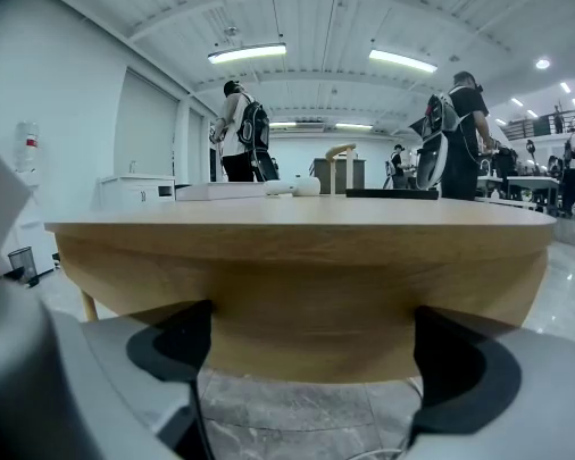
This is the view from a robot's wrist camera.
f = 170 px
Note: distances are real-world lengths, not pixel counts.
Euclidean the point at column 181, row 123–the point at column 288, row 68: 2.47 m.
the point at column 355, row 67 depth estimate: 2.34 m.
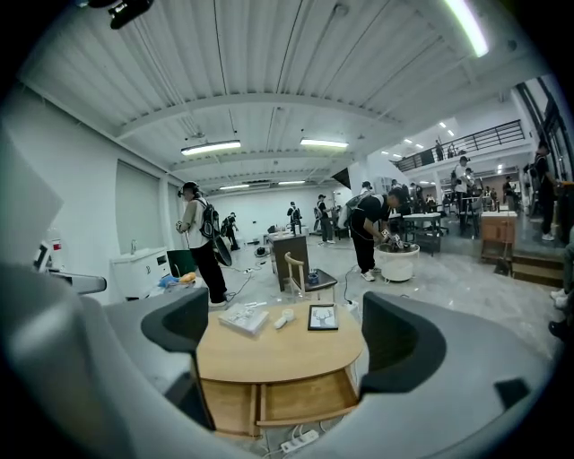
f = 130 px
Euclidean the point at column 353, row 325–the point at column 176, row 186: 5.51 m.
the point at column 332, row 182 depth estimate: 5.21 m.
